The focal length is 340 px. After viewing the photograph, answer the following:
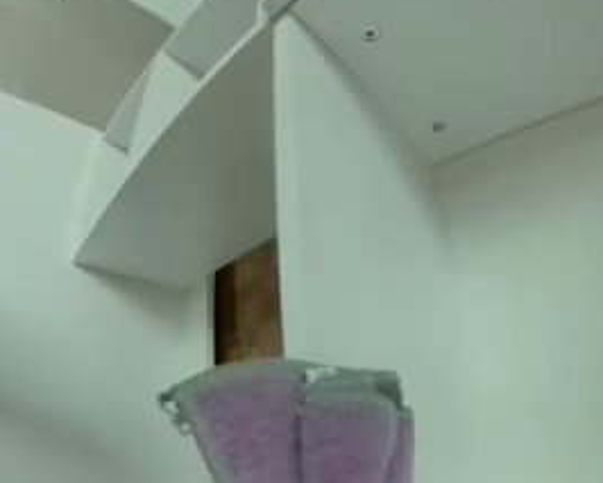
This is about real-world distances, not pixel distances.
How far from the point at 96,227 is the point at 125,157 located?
11.71 inches

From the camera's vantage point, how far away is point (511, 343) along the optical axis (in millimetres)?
279

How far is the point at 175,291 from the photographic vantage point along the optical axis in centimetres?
67.4

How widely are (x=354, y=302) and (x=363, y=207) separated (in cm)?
7.1

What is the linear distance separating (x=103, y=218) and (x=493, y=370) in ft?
1.690

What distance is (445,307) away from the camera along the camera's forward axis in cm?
28.2

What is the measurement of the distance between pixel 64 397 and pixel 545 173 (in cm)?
70.4

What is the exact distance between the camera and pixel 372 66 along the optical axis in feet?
0.958

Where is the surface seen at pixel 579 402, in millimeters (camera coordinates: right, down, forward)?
(241, 124, 217)

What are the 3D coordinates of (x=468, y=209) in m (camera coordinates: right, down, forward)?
(0.180, -0.041, 0.359)

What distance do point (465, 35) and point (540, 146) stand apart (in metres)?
0.149

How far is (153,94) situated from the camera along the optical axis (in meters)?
0.488

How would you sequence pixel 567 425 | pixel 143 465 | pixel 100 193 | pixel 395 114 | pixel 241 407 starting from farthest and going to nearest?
pixel 100 193, pixel 143 465, pixel 395 114, pixel 567 425, pixel 241 407

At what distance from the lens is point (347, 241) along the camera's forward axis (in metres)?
0.184

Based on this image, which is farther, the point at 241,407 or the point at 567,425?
the point at 567,425

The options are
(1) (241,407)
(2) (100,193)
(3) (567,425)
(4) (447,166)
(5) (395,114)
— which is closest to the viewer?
(1) (241,407)

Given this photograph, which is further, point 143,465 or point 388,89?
point 143,465

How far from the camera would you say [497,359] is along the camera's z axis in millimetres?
282

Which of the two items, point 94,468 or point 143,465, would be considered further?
point 143,465

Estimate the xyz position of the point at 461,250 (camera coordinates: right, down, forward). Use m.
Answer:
(0.170, 0.004, 0.348)

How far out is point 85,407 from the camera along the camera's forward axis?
0.456m

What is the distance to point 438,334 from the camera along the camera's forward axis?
25.0cm

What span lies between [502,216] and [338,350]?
0.910 feet
